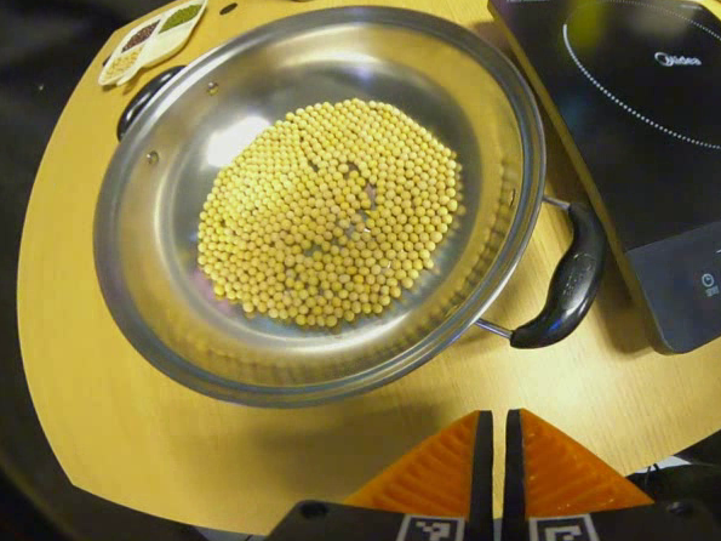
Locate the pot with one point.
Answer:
(319, 201)

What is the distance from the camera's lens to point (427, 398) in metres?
0.22

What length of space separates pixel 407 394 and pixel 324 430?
0.06 metres

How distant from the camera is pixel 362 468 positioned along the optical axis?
213mm

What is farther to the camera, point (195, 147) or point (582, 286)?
point (195, 147)

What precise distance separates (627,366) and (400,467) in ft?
0.58

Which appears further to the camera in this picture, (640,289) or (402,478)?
(640,289)

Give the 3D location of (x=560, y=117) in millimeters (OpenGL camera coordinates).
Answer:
(117, 108, -197)

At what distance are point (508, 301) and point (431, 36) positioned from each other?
20.4 cm

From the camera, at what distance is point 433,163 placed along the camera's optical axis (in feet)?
0.79

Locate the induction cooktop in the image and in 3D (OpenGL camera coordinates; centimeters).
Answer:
(693,159), at (20.0, 7.8, -16.4)

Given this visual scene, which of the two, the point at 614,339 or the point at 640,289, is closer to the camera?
the point at 640,289

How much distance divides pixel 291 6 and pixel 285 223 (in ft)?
1.17

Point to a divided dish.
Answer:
(150, 38)

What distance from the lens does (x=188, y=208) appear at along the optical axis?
0.883 ft

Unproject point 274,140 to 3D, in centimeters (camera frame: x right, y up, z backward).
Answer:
(-7.1, 10.6, -27.4)

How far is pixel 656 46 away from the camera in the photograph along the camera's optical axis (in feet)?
0.62

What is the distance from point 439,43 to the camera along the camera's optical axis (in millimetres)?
211

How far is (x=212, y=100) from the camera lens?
0.26 metres

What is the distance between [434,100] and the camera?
23.8 cm

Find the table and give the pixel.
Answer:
(86,400)
